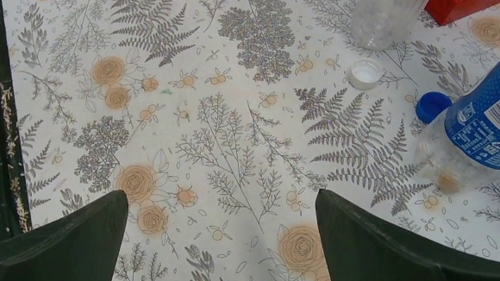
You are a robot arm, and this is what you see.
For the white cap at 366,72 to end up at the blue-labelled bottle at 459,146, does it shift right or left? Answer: right
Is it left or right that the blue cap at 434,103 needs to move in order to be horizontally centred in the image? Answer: left
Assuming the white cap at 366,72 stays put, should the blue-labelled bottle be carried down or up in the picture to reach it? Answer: up
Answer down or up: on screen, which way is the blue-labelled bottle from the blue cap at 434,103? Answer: down
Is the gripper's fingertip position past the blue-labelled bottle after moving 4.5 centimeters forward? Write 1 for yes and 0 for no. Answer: 0
